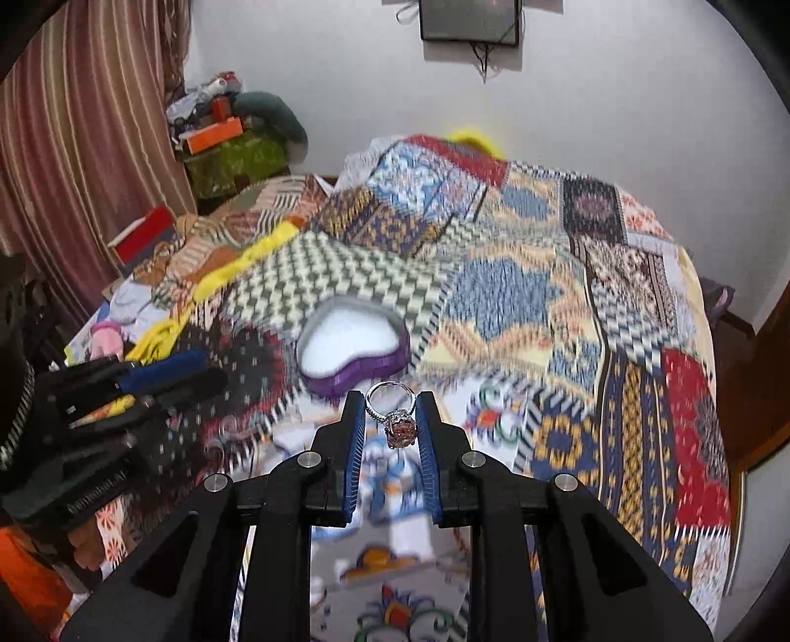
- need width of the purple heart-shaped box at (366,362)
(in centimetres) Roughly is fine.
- 10 centimetres
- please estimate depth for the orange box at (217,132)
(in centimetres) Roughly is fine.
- 107 centimetres
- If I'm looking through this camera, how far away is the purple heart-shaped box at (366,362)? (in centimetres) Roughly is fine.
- 25 centimetres
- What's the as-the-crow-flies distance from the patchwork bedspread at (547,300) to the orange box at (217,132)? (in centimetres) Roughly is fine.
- 153 centimetres
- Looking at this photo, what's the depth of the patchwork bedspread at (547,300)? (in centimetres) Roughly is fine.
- 28 centimetres
